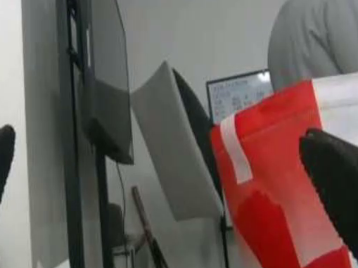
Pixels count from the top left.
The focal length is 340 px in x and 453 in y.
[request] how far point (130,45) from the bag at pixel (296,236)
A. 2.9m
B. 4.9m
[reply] A
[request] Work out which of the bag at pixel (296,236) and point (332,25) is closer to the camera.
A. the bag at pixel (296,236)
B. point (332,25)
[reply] A
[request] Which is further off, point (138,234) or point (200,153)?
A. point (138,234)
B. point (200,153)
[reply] A
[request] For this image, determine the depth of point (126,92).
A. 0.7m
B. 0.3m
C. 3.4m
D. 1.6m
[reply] D
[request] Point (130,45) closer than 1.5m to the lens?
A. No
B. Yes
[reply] A
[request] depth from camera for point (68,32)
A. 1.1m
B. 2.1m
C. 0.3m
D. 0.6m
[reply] A
